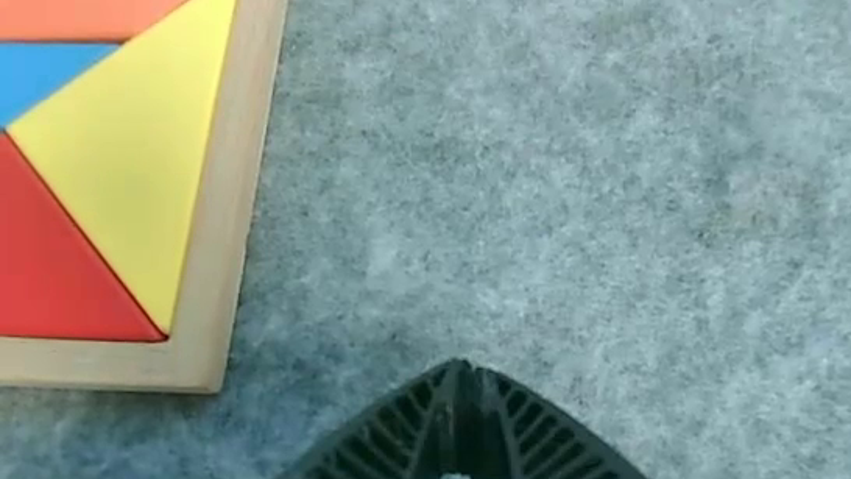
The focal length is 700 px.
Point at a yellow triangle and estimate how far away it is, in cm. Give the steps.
Position in the image: (116, 144)
Opposite edges: (22, 116), (205, 152)
Apparent size = sqrt((205 - 22)^2 + (152 - 116)^2) = 187 px
Real size: about 4.5 cm
Distance from the camera = focal length * real size / apparent size = 700 * 4.5 / 187 = 16.8 cm
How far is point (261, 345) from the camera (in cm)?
15.8
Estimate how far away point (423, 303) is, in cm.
16.1
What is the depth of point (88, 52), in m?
0.173
